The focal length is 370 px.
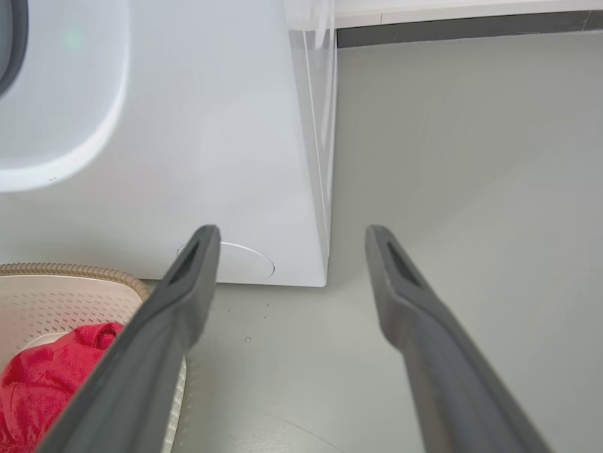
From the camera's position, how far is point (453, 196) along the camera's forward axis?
557 millimetres

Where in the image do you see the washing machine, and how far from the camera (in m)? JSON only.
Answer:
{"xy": [183, 100], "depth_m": 0.232}

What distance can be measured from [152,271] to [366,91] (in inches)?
20.50

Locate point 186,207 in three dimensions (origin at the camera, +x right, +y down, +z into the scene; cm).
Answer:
(-10.8, -1.8, 33.8)

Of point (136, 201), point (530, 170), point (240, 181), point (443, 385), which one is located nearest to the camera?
point (443, 385)

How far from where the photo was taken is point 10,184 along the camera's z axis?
0.337 meters

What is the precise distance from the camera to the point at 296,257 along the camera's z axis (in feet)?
1.335

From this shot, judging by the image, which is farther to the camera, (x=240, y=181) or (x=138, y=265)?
(x=138, y=265)

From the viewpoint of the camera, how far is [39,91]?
261 mm

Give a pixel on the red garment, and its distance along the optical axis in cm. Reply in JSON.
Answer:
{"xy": [34, 391], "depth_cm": 39.9}

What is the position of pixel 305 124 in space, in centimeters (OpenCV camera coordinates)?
(0.2, -7.1, 25.4)

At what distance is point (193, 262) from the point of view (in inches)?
3.64

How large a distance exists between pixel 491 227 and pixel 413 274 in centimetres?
48.9

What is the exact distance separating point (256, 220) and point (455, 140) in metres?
0.426

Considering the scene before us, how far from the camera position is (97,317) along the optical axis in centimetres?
44.9

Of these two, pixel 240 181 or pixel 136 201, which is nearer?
pixel 240 181

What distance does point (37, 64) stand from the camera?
9.47 inches

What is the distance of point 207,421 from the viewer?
0.427 metres

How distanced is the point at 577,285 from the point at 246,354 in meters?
0.419

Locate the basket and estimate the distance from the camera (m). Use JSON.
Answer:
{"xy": [19, 301], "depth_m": 0.431}
